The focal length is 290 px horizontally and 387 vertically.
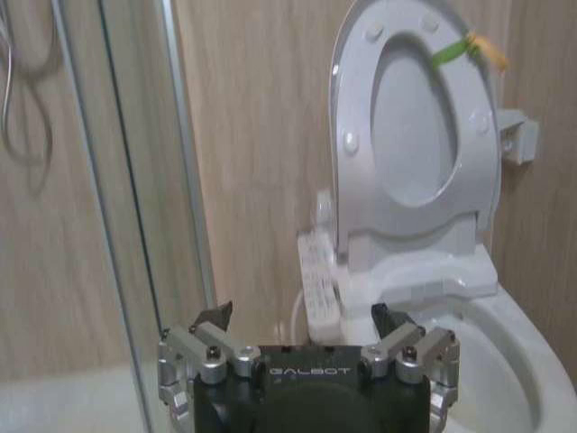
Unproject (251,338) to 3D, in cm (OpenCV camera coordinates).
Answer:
(-15.5, 35.2, 112.8)

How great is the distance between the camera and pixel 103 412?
1.009 m

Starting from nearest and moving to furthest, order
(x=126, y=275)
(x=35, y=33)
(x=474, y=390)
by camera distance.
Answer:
(x=126, y=275) → (x=474, y=390) → (x=35, y=33)

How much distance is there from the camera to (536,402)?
1.683 ft

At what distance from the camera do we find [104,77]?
49.8 centimetres

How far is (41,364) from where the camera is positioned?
1067 mm

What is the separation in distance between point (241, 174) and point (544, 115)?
965 millimetres

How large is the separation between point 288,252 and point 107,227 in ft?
2.213

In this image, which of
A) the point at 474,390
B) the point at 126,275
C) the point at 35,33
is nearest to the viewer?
the point at 126,275

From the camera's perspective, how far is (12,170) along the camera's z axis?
0.929 m

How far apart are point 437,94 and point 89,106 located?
73.7 centimetres

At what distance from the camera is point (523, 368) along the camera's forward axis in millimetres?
561

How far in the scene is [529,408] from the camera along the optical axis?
1.723 ft

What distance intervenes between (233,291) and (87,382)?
0.599 m

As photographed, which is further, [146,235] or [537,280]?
[537,280]

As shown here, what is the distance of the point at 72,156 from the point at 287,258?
751 millimetres

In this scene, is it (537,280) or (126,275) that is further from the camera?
(537,280)

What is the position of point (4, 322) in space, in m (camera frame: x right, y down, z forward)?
(-1.003, 0.278, 1.021)

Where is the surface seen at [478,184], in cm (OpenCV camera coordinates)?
(44.1, -5.8, 68.0)

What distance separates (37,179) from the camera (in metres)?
0.941

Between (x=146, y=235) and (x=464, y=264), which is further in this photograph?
(x=464, y=264)

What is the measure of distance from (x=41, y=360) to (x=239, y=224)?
828 mm

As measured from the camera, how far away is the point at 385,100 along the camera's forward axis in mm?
720
